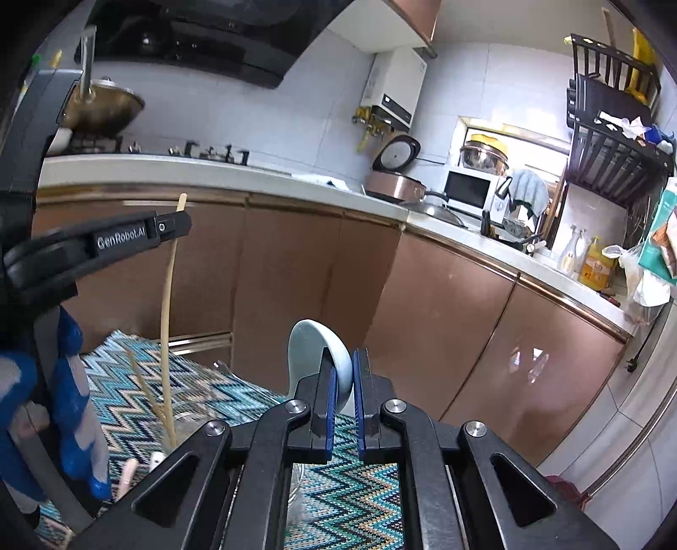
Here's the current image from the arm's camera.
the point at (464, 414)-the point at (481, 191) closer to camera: The point at (464, 414)
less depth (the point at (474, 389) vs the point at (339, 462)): The point at (339, 462)
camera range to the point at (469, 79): 109.0 cm
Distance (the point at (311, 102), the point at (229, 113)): 41.2 cm
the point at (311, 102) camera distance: 100.3 cm
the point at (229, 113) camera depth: 79.0 cm
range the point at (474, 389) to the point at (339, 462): 65.5 cm
